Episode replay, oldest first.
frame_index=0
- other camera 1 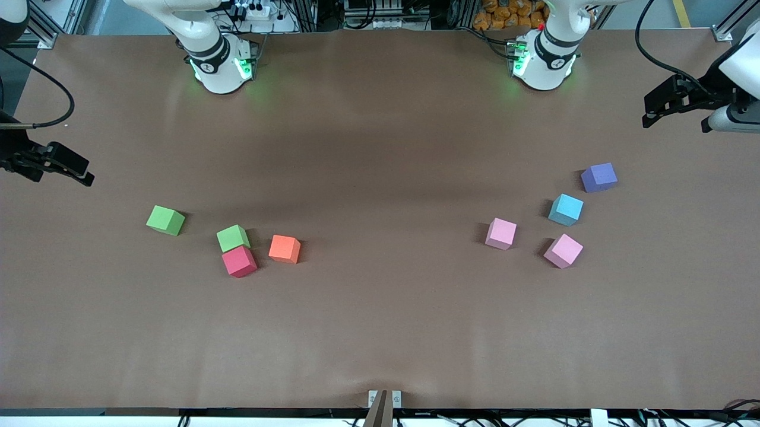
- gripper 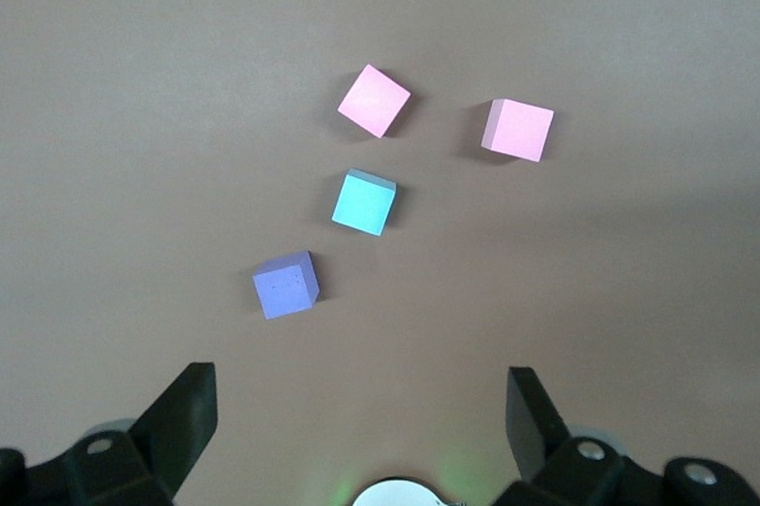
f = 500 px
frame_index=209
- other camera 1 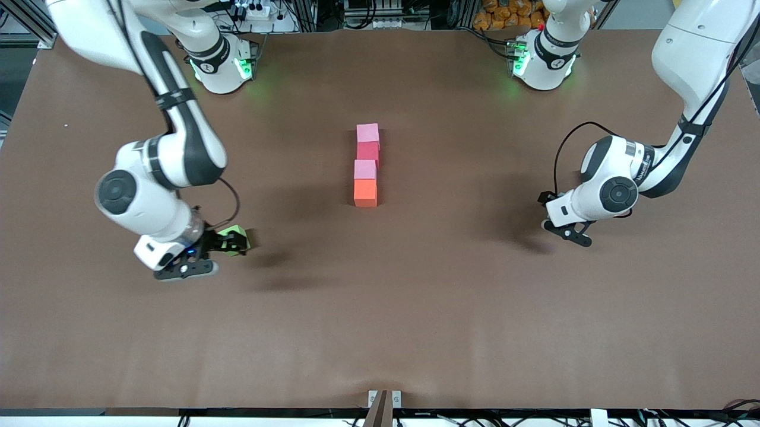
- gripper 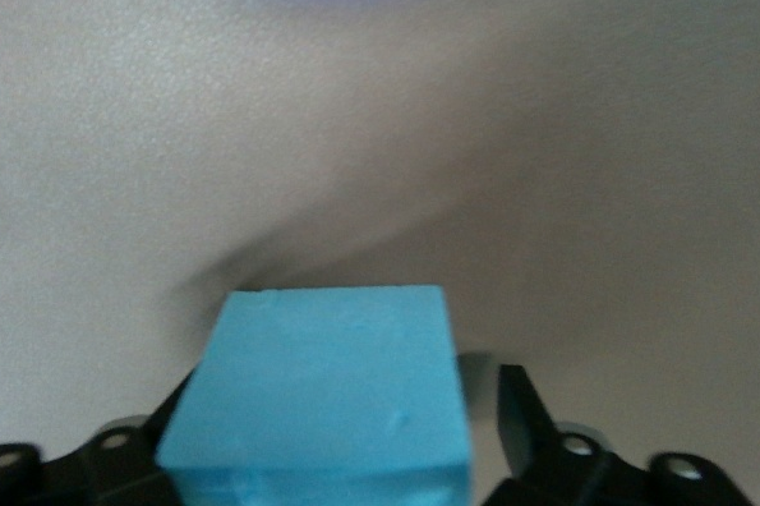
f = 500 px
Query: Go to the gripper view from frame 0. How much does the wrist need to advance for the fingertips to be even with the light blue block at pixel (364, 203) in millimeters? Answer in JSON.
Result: {"estimate_mm": 434}
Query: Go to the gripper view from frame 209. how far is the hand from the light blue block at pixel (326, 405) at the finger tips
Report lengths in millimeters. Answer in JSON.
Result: {"estimate_mm": 62}
